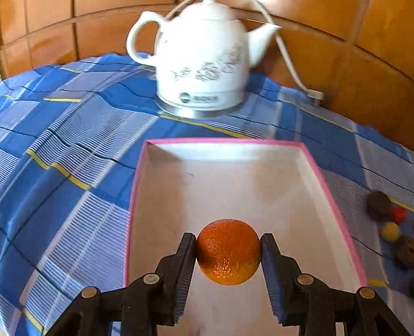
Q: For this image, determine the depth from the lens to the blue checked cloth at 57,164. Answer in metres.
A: 0.219 metres
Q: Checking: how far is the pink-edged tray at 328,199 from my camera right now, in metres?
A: 0.187 metres
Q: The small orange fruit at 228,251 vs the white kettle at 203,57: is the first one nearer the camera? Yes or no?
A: yes
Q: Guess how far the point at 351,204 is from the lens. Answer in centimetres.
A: 22.4 centimetres
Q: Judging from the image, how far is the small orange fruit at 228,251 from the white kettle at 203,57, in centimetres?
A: 24.5 centimetres
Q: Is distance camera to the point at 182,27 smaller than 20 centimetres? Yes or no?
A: no
